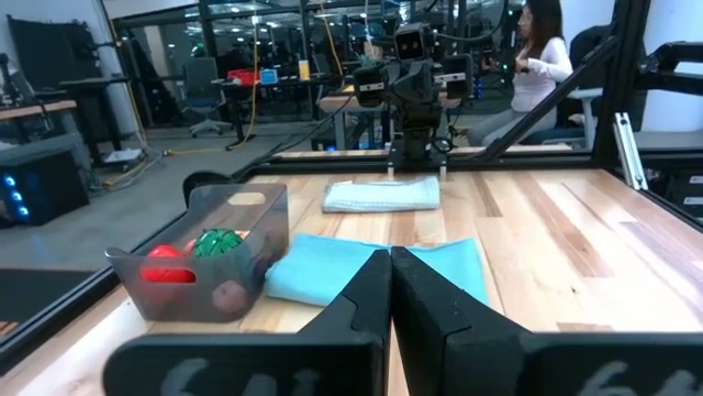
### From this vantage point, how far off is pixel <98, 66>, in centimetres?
about 390.7 cm

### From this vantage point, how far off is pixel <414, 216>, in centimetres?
about 56.2 cm

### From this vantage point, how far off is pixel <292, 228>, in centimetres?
about 55.5 cm

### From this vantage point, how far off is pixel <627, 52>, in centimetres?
about 61.9 cm

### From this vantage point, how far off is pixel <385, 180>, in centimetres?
about 71.5 cm

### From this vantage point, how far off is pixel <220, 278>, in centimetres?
about 34.4 cm

